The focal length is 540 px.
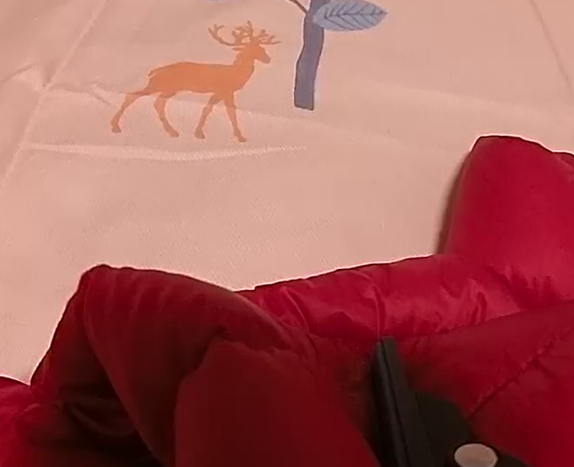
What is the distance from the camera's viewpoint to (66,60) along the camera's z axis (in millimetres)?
224

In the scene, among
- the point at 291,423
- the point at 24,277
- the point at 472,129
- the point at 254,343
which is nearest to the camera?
the point at 291,423

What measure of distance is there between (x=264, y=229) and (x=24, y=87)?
0.428 ft

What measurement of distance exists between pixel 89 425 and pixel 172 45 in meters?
0.179

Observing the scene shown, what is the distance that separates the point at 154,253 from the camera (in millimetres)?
176

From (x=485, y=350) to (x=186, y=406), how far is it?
0.065 m

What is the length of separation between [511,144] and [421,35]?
0.109 meters

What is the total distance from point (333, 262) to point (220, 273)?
0.037 m

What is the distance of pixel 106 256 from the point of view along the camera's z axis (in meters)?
0.174

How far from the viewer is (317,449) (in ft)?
0.243

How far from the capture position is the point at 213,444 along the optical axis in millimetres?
76

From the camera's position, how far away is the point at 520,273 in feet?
0.470

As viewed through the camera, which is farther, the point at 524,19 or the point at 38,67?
the point at 524,19

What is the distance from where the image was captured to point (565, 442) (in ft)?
0.282

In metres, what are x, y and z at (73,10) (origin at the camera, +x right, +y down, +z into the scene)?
(-0.112, -0.114, 0.247)

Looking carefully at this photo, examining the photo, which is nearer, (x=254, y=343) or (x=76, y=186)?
(x=254, y=343)

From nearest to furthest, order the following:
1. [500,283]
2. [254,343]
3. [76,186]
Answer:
[254,343]
[500,283]
[76,186]

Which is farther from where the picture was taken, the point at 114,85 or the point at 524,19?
the point at 524,19

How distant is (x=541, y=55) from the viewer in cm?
25.2

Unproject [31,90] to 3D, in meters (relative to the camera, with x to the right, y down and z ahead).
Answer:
(-0.113, -0.061, 0.212)

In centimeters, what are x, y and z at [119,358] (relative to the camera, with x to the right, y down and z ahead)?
(-3.3, 2.4, 9.9)

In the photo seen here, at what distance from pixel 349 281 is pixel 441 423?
2.40 inches

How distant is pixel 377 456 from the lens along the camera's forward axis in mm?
83
